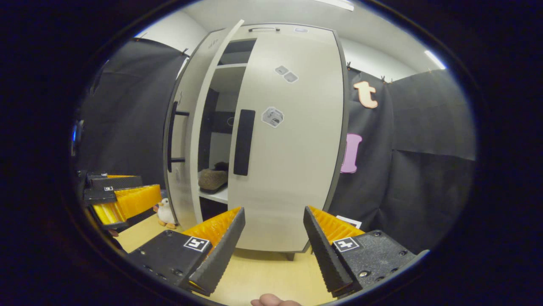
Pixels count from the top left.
> Give the depth of pixel x=311, y=143 relative to the camera.
0.288 m.
> In this picture, how far from the camera is pixel x=216, y=81?
0.430 m.
> Can you see whether pixel x=324, y=131 or pixel x=347, y=199 is farther from the camera?
Pixel x=347, y=199.
> depth from camera for pixel x=353, y=72
0.800 m.
